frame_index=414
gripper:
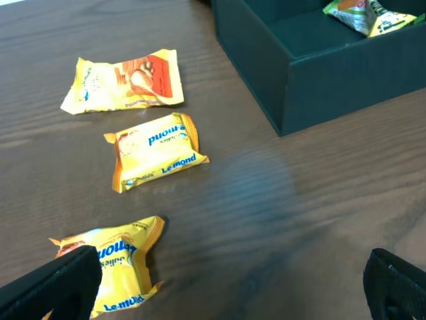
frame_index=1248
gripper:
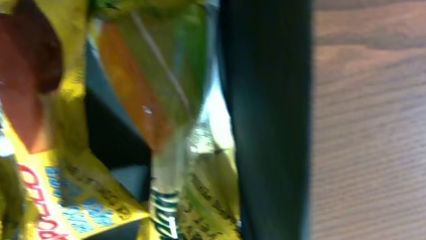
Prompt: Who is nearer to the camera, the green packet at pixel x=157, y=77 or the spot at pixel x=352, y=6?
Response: The green packet at pixel x=157, y=77, I think.

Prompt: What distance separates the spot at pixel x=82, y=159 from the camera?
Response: Somewhere near 11.0 cm.

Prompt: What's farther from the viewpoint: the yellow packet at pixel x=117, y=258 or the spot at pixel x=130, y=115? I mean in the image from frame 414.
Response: It would be the spot at pixel x=130, y=115.

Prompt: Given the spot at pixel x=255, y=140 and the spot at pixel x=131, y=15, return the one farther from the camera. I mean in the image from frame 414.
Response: The farther one is the spot at pixel x=131, y=15.

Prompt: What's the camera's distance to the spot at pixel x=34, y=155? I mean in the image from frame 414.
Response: Approximately 28.4 cm.

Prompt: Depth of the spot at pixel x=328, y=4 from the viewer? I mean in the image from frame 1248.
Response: About 14.4 cm.

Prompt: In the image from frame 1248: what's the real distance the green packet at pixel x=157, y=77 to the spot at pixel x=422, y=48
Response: Best guess: 12.6 cm.

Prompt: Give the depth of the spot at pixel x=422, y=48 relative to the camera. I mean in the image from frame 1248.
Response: Somewhere near 16.0 cm.

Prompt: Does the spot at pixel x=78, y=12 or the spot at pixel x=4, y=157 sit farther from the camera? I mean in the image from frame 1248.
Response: Probably the spot at pixel x=4, y=157.

